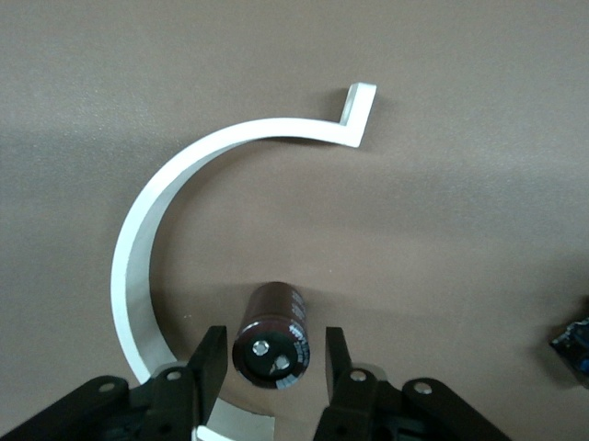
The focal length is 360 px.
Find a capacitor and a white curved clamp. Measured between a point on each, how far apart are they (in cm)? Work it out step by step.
Capacitor: pixel (271, 346), depth ≈ 13.5 cm
White curved clamp: pixel (159, 195), depth ≈ 14.5 cm
Difference in the image plane ≈ 7.5 cm
Depth difference = 14.5 - 13.5 = 1.0 cm
Distance = √(difference in the image plane² + depth difference²) = √(7.5² + 1.0²) = 7.6 cm
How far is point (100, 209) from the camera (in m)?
0.17
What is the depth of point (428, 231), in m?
0.17
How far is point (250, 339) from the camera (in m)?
0.14
